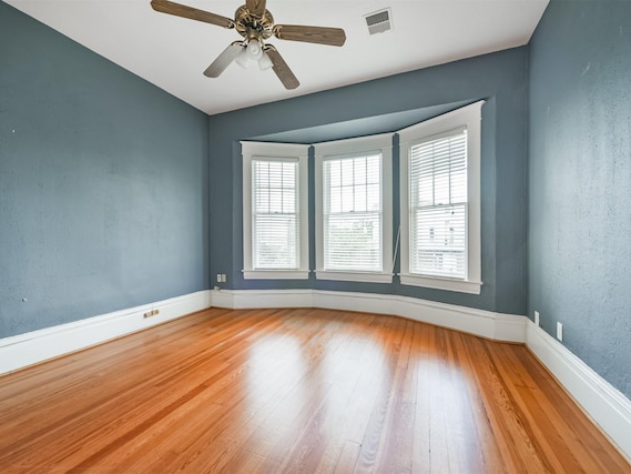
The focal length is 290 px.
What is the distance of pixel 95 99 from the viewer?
120 inches

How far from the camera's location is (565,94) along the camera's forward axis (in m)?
2.25

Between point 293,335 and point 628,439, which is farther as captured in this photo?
point 293,335

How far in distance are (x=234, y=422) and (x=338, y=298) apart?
9.18 feet

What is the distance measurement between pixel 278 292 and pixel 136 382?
245cm

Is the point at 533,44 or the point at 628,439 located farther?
the point at 533,44

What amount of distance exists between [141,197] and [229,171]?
54.4 inches

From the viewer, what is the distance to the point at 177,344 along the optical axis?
3.02 metres

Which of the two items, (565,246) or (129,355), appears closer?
(565,246)

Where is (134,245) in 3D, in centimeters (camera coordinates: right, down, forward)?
(-217, 11, 344)

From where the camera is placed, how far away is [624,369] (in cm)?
159

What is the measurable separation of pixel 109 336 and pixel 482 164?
4.46 m

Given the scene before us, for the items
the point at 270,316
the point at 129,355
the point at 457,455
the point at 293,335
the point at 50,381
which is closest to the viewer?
the point at 457,455

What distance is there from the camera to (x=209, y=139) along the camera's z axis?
4.66 m

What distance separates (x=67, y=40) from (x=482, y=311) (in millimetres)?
5057

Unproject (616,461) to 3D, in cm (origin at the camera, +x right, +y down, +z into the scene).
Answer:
(147, 110, 150)

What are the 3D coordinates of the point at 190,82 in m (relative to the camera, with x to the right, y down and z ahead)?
(-1.59, -1.95, 3.66)

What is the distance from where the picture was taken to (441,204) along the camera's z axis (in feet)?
11.7

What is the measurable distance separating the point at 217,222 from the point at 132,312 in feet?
5.80

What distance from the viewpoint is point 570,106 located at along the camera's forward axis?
7.12ft

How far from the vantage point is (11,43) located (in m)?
2.39

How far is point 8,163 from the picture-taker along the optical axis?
2.36 m

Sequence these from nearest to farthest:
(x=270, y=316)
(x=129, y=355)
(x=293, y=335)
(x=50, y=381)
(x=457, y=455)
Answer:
1. (x=457, y=455)
2. (x=50, y=381)
3. (x=129, y=355)
4. (x=293, y=335)
5. (x=270, y=316)
